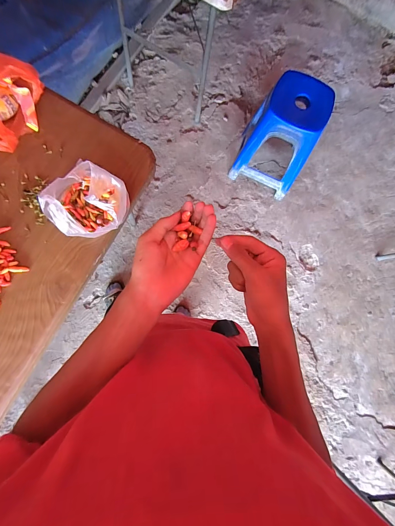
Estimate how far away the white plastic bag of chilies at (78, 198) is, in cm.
60.0
